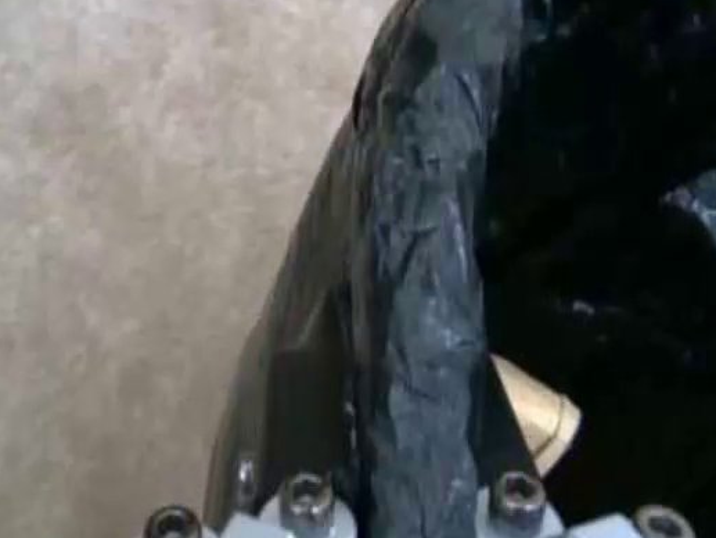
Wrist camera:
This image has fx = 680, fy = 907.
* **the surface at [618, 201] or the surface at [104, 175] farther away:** the surface at [104, 175]
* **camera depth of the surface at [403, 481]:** 3.5 in
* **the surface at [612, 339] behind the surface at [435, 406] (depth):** 5.5 in
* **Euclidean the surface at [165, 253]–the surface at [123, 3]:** 5.6 in
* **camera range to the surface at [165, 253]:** 16.2 in
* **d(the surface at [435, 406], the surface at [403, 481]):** 0.4 in
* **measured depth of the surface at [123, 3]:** 18.1 in
